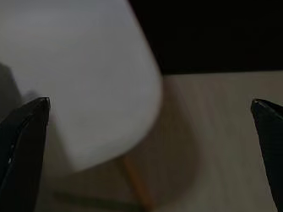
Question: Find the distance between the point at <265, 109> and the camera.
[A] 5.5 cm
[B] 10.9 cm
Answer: B

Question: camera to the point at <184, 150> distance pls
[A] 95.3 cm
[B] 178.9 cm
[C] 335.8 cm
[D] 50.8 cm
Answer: A

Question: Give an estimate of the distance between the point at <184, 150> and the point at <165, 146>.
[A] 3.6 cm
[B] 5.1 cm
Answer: B

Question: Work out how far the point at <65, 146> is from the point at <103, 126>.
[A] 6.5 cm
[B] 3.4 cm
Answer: A

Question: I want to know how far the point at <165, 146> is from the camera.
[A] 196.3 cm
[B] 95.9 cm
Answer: B

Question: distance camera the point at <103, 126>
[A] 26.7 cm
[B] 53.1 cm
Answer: B

